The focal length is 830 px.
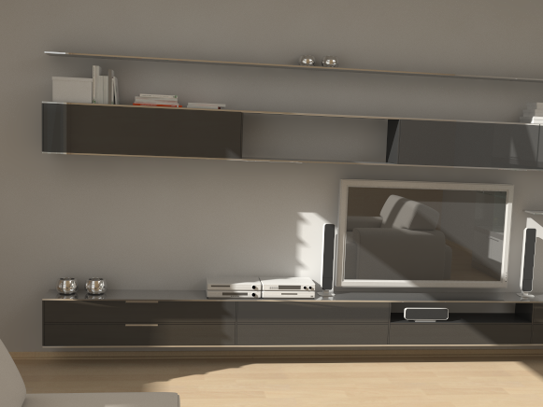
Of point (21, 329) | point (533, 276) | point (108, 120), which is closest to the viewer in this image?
point (108, 120)

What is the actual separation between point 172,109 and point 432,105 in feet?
5.80

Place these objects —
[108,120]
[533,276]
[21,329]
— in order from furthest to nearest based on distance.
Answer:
1. [533,276]
2. [21,329]
3. [108,120]

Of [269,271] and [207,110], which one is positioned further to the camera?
[269,271]

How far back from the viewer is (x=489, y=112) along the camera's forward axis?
5676mm

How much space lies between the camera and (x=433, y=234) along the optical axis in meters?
5.63

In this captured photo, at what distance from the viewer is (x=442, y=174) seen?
18.6 ft

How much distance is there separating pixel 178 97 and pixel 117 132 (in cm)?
52

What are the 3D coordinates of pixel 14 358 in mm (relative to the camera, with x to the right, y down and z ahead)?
(-1662, 1011, 5452)

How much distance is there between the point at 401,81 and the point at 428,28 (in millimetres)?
399

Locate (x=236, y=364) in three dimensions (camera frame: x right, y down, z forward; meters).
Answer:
(-0.23, 1.06, 5.46)

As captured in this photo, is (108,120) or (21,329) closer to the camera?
(108,120)

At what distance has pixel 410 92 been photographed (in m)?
5.61

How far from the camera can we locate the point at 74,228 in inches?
215

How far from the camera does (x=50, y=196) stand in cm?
541

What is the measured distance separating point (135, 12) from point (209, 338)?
6.96 ft

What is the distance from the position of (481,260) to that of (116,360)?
2568mm

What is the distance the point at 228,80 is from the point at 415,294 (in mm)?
1917

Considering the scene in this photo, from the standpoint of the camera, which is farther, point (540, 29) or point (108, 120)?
point (540, 29)

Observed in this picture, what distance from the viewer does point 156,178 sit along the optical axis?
18.0 feet

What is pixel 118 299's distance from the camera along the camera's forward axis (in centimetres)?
522

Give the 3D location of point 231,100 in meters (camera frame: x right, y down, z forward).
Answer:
(-0.26, -0.67, 5.48)

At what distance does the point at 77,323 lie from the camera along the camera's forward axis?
5.21 meters
